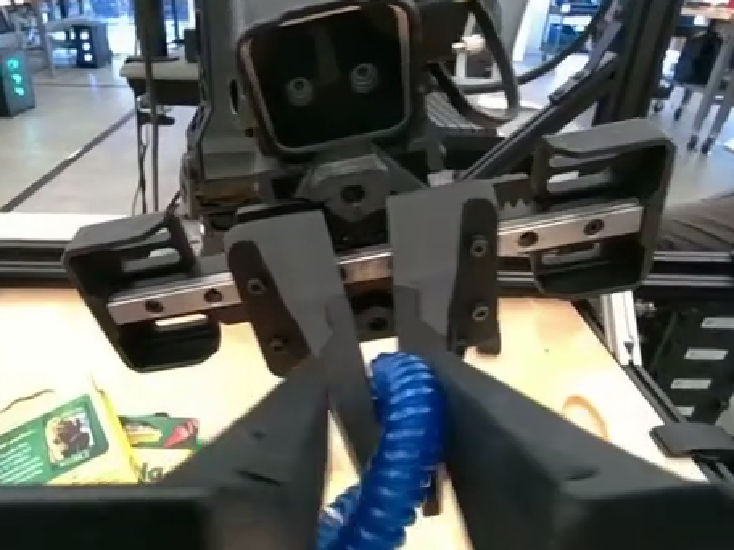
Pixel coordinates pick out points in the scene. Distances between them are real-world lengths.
Prompt: How far apart, point to point, are point (x=214, y=74) and point (x=259, y=441)?
Response: about 0.43 meters

Prompt: How much distance separates the camera from point (x=259, y=441)?
Response: about 0.07 meters

Prompt: What is the depth value of point (x=214, y=74)?
Response: about 0.43 meters

Prompt: What's the z-distance of point (x=81, y=76) from the camera?
Response: about 4.95 meters

Prompt: Which has more distance from the camera: point (x=245, y=367) or point (x=593, y=301)?
Response: point (x=593, y=301)

